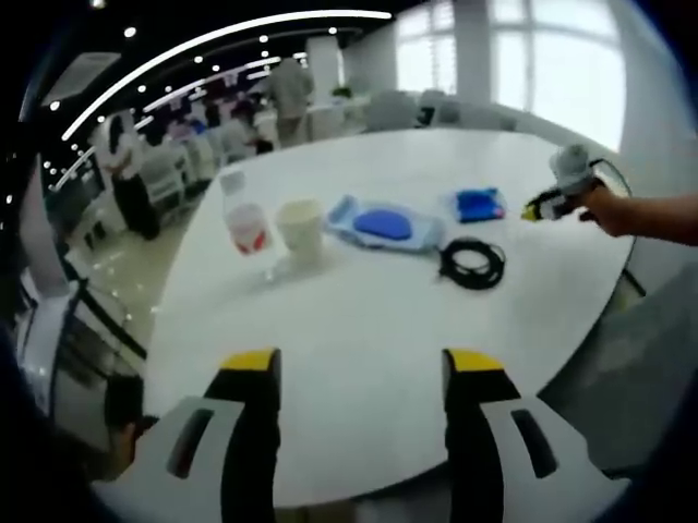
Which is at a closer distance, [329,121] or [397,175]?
[397,175]

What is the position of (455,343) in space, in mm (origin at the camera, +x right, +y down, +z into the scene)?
(115, 103, 242)

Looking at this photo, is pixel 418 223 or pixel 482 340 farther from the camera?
pixel 418 223

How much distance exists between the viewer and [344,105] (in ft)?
9.295

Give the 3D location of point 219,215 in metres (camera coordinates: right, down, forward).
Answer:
(-0.363, -0.109, 0.529)

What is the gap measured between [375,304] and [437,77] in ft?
12.907

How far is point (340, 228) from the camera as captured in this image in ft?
1.346

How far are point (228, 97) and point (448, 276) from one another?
3.275m

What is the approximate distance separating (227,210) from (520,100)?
9.901ft

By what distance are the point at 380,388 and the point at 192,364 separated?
0.806ft

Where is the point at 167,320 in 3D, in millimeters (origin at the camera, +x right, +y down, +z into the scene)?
(-318, 108, 279)

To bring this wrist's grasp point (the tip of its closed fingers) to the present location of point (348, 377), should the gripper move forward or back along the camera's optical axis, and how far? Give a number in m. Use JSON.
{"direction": "forward", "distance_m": 0.100}

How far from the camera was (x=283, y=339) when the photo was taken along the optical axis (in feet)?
0.862

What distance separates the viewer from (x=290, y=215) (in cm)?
32.4

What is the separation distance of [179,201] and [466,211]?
9.807 feet

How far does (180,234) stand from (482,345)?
8.973ft

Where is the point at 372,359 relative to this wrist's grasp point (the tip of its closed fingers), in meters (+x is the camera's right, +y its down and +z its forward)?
(0.019, 0.063, 0.115)

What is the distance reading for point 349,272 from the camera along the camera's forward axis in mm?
343

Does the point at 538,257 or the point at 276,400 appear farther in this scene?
the point at 538,257

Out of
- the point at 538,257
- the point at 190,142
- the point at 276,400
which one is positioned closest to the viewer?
the point at 276,400

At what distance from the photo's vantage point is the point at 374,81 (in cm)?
408.9

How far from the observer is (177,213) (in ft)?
7.211

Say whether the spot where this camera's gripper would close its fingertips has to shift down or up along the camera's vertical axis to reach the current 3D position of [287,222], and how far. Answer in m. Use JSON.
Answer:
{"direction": "up", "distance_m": 0.098}

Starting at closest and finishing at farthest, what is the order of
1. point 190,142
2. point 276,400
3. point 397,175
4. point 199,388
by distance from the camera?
point 276,400 → point 199,388 → point 397,175 → point 190,142

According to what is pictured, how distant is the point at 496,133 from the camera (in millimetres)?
1246

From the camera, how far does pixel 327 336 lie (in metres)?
0.265

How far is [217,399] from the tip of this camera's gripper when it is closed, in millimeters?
80
